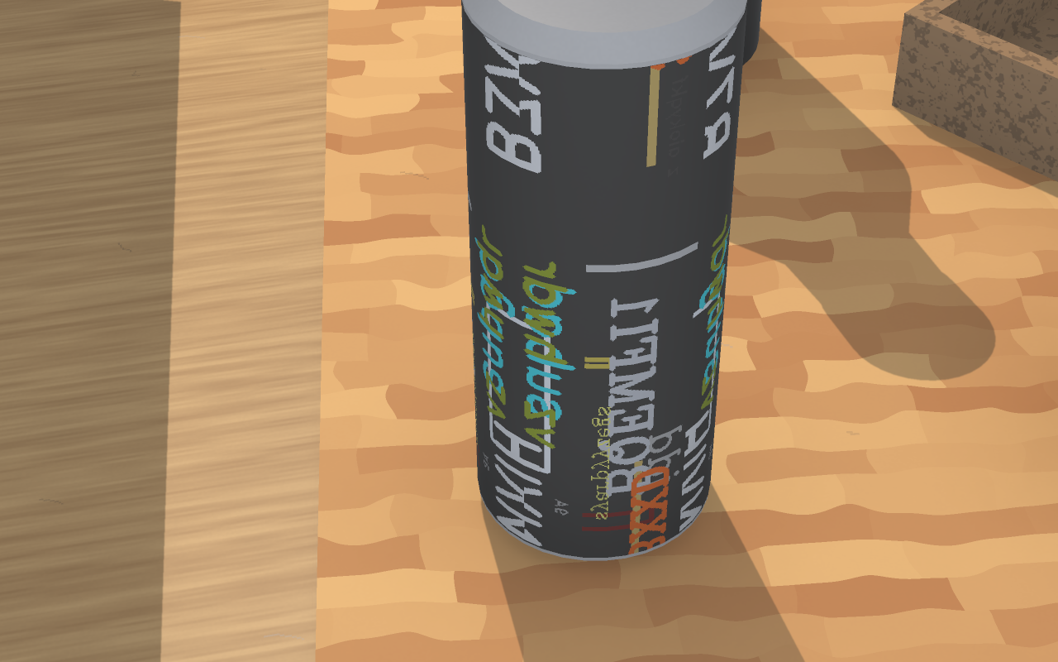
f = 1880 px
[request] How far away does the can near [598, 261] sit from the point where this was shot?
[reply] 357 millimeters
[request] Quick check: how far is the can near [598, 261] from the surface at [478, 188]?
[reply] 28 millimeters
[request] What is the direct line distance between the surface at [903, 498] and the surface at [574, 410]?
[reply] 92 millimeters
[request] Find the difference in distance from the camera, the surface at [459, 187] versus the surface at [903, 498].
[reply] 94 millimeters
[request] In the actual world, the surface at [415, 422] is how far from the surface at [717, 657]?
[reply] 99 millimeters
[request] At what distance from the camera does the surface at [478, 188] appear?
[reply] 364 millimeters
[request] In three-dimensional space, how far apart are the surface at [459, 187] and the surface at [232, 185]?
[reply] 64 millimeters
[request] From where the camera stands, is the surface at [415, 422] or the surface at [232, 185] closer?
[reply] the surface at [415, 422]
